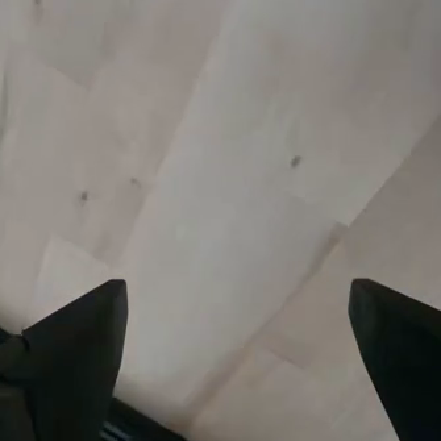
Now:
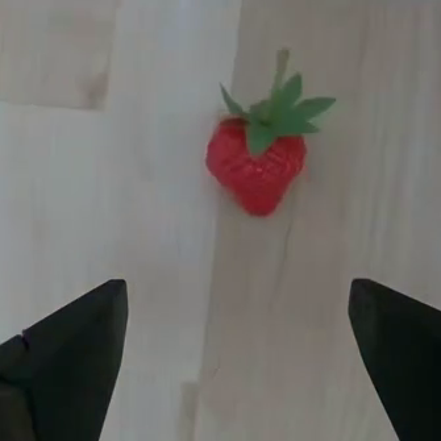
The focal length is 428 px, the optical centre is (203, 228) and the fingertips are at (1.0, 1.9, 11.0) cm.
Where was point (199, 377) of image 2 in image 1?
[352, 223]
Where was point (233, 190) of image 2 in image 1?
out of view
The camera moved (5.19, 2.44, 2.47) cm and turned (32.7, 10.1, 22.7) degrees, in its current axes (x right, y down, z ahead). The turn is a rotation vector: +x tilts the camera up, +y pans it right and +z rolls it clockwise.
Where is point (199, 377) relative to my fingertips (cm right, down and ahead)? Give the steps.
In image 1: (352, 223)
Lens distortion: small
With the camera's turn undone = (352, 223) rotated by (-32.7, -10.1, -22.7) degrees = (322, 430)
Shift in x = 322 - 199 = 123 px
Pixels from centre = 322 - 203 = 119 px
Depth = (focal length * move right - pixels from centre * move ahead) / shift = (428 * 5.19 - 119 * 2.47) / 123 = (2221.32 - 293.93) / 123 = 1927.39 / 123 = 15.7 cm
Right of the camera = (x - centre x) * depth / focal length = (199 - 203) * 15.7 / 428 = -0.1 cm
Down from the camera = (y - centre y) * depth / focal length = (377 - 228) * 15.7 / 428 = 5.5 cm
Offset = (right, down, depth) - fingertips = (-0.1, 5.5, 15.7) - (1.0, 1.9, 11.0) = (-1.1, 3.6, 4.7) cm
Would closing now pinch that exact spot? no
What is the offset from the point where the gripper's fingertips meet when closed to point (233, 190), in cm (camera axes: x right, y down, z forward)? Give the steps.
In image 1: out of view, so can't triangulate
Depth ~ 14.1 cm
Right of the camera = (x - centre x) * depth / focal length = (233 - 203) * 14.1 / 428 = 1.0 cm
Down from the camera = (y - centre y) * depth / focal length = (190 - 228) * 14.1 / 428 = -1.3 cm
Offset = (right, down, depth) - fingertips = (1.0, -1.3, 14.1) - (1.0, 1.9, 11.0) = (0.0, -3.2, 3.1) cm
Would closing now pinch that exact spot? no
